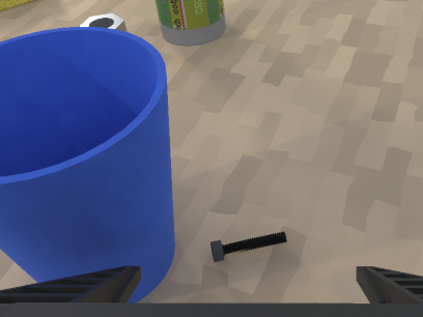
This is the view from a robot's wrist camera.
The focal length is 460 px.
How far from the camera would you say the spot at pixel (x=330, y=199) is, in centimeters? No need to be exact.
25 centimeters
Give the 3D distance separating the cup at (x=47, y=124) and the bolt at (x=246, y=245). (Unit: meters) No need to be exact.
0.11 meters
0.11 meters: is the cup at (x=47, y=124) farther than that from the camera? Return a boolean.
true
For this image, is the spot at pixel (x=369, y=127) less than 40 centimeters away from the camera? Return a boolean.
true
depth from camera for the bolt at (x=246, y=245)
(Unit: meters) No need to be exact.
0.22 meters
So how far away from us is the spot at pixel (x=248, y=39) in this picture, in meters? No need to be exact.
0.37 meters
